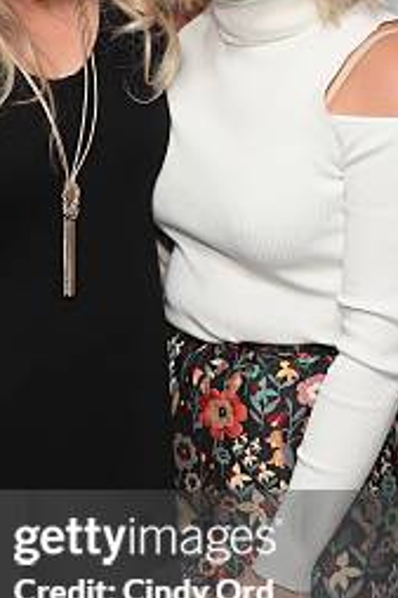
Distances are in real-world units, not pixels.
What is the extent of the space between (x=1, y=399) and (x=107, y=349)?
0.12 m

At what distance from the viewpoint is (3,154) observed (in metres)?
1.48

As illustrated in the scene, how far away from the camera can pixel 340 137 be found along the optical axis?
4.94ft

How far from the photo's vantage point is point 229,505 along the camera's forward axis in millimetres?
1599

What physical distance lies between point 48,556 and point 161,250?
340mm

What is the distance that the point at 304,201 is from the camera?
1530 millimetres

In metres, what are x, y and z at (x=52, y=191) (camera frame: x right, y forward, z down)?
(-0.14, 1.52, -0.10)

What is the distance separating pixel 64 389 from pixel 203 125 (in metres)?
0.29

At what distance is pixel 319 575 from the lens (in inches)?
62.7

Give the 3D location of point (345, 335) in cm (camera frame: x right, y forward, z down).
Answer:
(14, 153, 3)

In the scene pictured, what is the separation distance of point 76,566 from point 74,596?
1.2 inches

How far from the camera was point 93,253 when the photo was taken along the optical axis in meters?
1.56

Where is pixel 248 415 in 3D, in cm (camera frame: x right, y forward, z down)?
(5, 158, 11)

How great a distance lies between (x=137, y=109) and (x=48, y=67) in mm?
100

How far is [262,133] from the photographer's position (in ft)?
5.11

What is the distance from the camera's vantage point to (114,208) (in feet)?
5.18

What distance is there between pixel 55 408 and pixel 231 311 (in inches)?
7.7

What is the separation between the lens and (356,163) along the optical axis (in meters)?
1.50
